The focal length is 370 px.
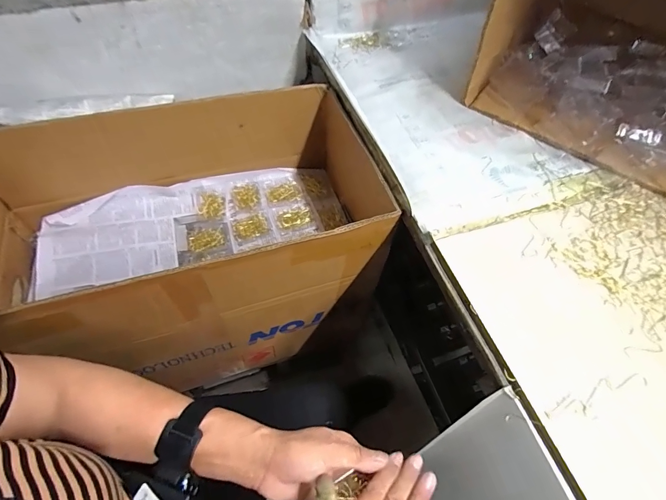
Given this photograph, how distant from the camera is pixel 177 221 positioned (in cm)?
71.4

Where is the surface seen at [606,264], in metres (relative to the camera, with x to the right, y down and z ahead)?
(0.335, 0.018, 0.449)

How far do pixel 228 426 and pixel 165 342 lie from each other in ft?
0.940

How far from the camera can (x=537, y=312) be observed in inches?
16.34

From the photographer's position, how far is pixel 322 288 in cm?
60.9

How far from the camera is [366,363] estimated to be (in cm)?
108.8

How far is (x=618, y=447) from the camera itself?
33.9 cm

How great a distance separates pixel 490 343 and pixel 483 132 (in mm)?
346

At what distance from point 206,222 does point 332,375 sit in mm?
592

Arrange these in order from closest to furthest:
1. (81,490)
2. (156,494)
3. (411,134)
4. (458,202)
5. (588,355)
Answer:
1. (81,490)
2. (156,494)
3. (588,355)
4. (458,202)
5. (411,134)

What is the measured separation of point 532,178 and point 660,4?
0.560m

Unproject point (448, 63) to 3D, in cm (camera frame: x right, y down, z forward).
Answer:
(20.7, -33.4, 65.6)

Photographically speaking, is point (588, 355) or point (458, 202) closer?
point (588, 355)

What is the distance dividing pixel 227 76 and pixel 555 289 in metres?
0.676

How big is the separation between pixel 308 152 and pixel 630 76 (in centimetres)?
53.4

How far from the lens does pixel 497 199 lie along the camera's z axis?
0.506 metres

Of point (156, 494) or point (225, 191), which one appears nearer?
point (156, 494)

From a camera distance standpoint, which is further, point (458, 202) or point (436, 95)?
point (436, 95)

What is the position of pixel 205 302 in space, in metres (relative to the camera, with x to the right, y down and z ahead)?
(-0.179, 0.074, 0.516)

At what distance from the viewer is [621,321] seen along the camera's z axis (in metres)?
0.410

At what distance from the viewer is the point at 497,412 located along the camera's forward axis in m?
0.374

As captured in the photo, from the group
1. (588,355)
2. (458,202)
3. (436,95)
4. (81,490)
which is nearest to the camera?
(81,490)

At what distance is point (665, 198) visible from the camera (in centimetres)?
51.6
